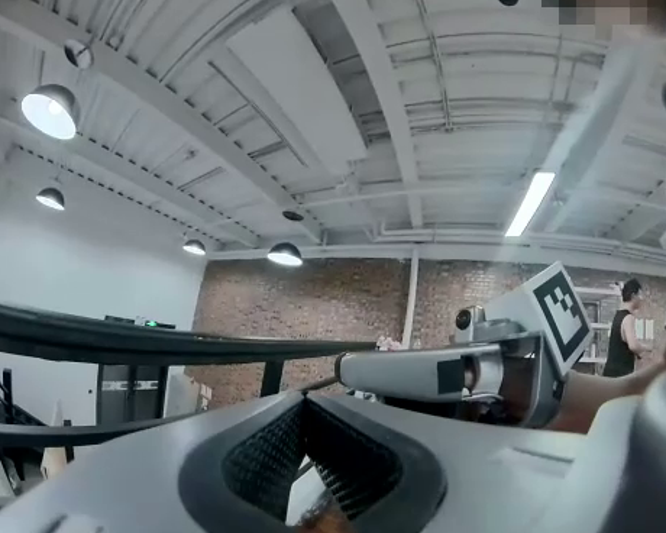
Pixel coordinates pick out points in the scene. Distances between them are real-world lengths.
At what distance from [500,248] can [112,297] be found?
7.69m

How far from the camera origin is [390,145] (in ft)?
7.54

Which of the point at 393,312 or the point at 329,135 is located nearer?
the point at 329,135

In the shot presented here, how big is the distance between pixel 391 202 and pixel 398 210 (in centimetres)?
26.1

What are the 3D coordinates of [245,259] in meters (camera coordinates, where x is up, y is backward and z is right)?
(0.197, -5.372, -2.262)

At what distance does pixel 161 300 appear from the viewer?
179.08 inches

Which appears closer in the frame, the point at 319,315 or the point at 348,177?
the point at 348,177

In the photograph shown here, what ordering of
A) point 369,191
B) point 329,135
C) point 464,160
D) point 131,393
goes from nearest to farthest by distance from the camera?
1. point 329,135
2. point 464,160
3. point 369,191
4. point 131,393

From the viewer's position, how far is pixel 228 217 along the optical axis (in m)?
4.48

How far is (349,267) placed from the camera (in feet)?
13.70

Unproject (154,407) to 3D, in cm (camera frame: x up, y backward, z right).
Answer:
(-390.5, -408.1, -487.3)

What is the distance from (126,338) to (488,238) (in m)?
3.98

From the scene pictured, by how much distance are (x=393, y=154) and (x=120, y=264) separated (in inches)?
225.17

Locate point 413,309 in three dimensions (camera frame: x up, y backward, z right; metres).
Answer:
(-0.652, -3.350, 1.272)

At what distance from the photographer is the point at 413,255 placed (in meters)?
3.60

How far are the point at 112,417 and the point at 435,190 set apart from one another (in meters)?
7.97

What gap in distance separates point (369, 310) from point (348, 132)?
2.80m

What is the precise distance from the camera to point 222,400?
13.782 feet

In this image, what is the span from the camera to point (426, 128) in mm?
1974

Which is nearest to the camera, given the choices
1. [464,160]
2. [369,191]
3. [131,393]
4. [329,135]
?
[329,135]

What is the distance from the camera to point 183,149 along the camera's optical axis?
245.3 cm

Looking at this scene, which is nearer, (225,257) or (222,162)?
(222,162)

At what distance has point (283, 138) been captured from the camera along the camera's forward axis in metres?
1.94
